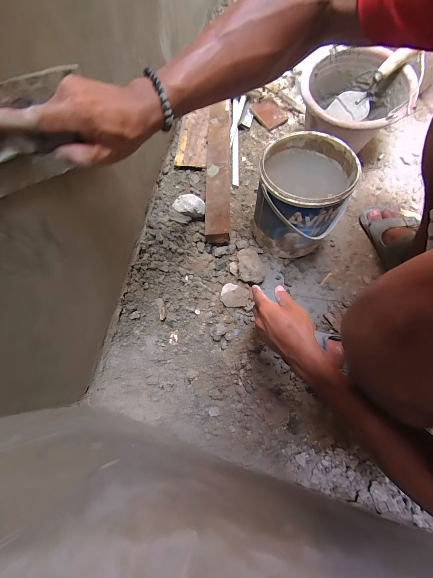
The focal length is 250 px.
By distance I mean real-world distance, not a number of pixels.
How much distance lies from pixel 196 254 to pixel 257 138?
0.418 metres

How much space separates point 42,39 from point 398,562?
0.706 metres

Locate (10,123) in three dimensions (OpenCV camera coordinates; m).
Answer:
(-0.189, -0.150, 0.230)

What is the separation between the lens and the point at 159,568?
152 mm

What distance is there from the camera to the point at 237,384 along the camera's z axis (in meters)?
0.517

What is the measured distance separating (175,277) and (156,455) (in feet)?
1.193

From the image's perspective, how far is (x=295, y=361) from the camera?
1.098 feet

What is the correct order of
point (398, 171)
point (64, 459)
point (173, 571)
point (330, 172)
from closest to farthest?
point (173, 571) < point (64, 459) < point (330, 172) < point (398, 171)

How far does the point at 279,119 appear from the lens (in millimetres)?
768

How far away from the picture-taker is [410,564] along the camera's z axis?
0.274 m

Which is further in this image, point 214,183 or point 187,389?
point 214,183

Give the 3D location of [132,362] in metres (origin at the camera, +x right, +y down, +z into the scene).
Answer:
(-0.183, 0.164, 0.528)

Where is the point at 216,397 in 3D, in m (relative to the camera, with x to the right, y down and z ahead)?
(0.001, 0.230, 0.509)

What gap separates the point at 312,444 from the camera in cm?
47.8

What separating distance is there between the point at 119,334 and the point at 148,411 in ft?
0.570

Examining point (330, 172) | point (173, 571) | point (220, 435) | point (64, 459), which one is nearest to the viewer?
point (173, 571)

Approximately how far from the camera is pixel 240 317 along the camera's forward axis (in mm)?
565

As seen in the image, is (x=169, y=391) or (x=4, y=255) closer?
(x=4, y=255)

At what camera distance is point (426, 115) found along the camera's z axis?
2.515 feet

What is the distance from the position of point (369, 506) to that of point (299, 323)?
0.402m

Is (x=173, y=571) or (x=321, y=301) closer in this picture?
(x=173, y=571)

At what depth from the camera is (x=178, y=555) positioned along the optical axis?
169 mm

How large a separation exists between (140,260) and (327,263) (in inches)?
17.83
